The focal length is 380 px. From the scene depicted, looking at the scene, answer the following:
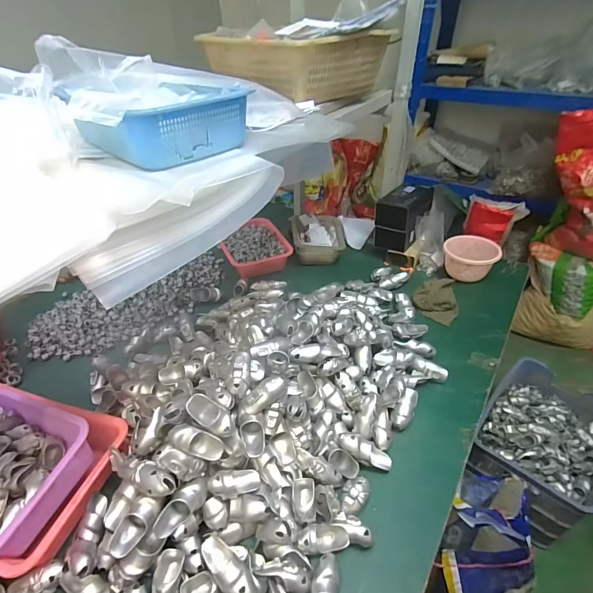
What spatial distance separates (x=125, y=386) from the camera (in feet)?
2.202

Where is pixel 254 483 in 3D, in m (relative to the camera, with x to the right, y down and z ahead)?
(-0.068, 0.301, 0.580)

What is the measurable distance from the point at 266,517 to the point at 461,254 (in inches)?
36.69

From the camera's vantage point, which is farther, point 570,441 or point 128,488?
point 570,441

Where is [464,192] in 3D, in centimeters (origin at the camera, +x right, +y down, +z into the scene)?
(82.0, -50.1, 193.6)

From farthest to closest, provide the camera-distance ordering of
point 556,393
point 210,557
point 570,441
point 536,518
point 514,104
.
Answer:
1. point 514,104
2. point 556,393
3. point 570,441
4. point 536,518
5. point 210,557

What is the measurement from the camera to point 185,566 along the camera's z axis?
0.509 metres

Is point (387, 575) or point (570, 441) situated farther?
point (570, 441)

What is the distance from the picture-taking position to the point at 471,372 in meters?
0.832

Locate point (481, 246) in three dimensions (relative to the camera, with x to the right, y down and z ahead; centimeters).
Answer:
(52.1, -13.8, 111.2)

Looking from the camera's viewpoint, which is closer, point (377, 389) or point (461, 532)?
point (377, 389)

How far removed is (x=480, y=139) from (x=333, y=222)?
1356mm

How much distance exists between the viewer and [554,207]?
1.825 m

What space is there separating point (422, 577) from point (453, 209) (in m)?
1.899

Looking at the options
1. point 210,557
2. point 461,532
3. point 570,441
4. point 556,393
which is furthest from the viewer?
point 556,393

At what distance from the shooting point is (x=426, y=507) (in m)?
0.612

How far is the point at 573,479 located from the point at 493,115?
1.726 metres

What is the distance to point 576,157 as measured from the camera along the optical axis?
1.597 metres

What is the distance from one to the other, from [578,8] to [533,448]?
69.46 inches

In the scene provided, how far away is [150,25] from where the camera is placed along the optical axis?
1.949m

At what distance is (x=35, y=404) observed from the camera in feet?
2.097

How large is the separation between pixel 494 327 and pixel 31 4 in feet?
7.192

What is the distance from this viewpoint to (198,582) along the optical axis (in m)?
0.508
